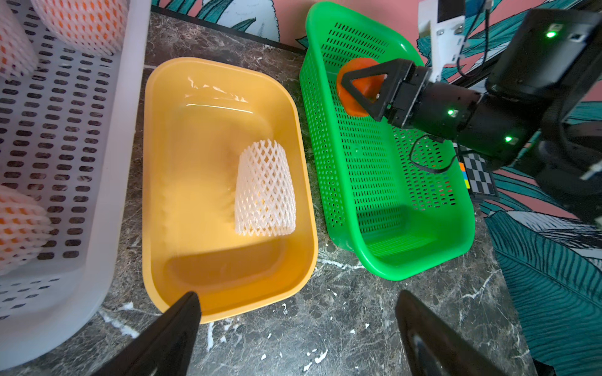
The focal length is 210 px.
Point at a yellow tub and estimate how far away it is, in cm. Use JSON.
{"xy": [216, 107], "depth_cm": 28.8}
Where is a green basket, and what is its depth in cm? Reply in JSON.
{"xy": [398, 212], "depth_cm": 40.5}
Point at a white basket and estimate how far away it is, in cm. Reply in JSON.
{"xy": [67, 108], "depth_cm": 21.5}
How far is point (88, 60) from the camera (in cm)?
23.4
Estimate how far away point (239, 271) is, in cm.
25.0
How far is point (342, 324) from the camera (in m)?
0.298
